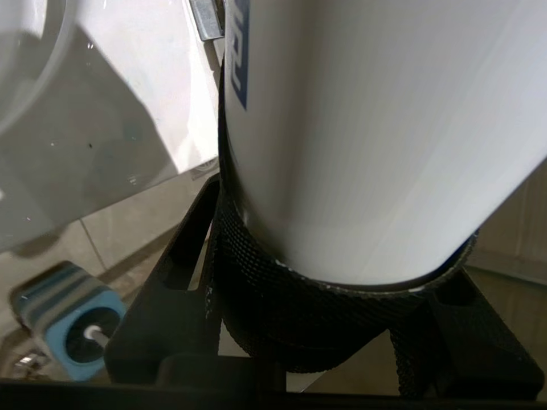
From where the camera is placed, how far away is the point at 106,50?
0.22 meters

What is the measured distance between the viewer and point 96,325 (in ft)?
1.66

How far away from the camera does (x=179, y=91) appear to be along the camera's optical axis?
26.3 cm

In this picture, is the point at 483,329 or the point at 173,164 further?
the point at 173,164

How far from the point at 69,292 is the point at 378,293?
566mm

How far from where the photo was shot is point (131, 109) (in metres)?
0.24

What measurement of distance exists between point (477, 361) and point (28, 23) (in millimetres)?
304

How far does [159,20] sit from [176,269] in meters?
0.21

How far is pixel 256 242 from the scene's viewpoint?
0.07 meters

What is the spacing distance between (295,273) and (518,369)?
45mm

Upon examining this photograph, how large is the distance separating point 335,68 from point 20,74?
275mm

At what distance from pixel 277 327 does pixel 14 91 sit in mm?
252

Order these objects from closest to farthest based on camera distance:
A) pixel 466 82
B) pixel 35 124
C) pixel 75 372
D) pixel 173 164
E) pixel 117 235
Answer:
1. pixel 466 82
2. pixel 35 124
3. pixel 173 164
4. pixel 75 372
5. pixel 117 235

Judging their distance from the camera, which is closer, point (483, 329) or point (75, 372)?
point (483, 329)

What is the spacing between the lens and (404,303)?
0.248ft

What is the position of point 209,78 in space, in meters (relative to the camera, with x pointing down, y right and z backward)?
(-0.097, -0.049, -0.278)

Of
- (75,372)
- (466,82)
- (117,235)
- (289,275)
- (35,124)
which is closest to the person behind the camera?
(466,82)

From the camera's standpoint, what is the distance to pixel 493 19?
1.53 inches

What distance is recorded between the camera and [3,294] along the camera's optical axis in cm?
56.6

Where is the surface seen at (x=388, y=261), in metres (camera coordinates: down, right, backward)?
(0.010, 0.021, -0.065)

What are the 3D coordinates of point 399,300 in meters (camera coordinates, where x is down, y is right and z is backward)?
(0.019, 0.025, -0.073)

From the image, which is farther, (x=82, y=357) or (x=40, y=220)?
(x=82, y=357)

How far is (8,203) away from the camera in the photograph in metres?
0.20
